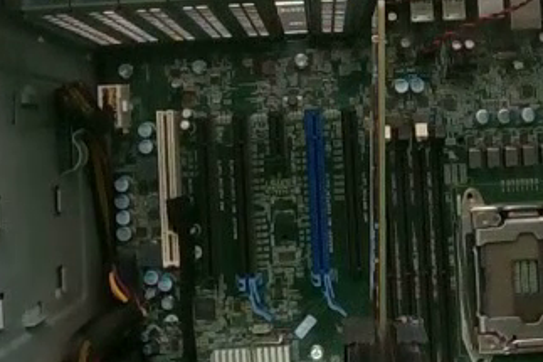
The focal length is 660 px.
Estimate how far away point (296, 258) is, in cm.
37.6
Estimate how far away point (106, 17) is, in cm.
29.7
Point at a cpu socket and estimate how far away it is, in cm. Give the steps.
Pixel: (525, 303)
Edges: (522, 205), (529, 351)
Apparent size = √((529 - 522)² + (351 - 205)²) = 146 px
Physical size ≈ 8.2 cm
Distance from the camera = focal length · physical size / apparent size = 660 · 8.2 / 146 = 37.1 cm
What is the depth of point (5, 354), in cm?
25.9
